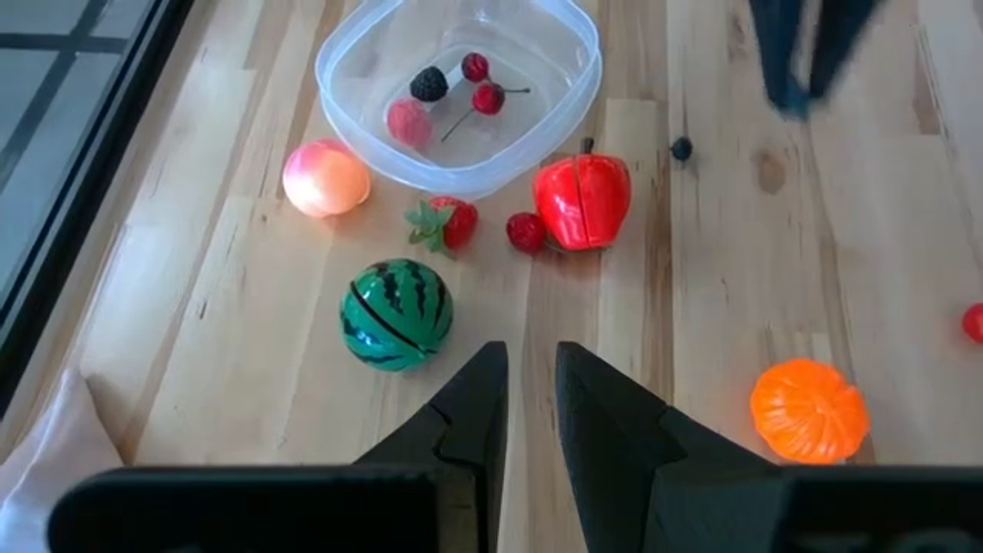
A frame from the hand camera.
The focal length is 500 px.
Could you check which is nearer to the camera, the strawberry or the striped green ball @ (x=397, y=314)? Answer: That's the striped green ball.
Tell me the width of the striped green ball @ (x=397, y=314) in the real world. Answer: My estimate is 0.059 meters.
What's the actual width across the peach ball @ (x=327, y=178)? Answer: Roughly 0.050 meters.
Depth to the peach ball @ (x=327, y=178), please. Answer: Close to 0.310 meters.
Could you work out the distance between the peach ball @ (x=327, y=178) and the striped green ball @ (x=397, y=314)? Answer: About 0.114 meters.
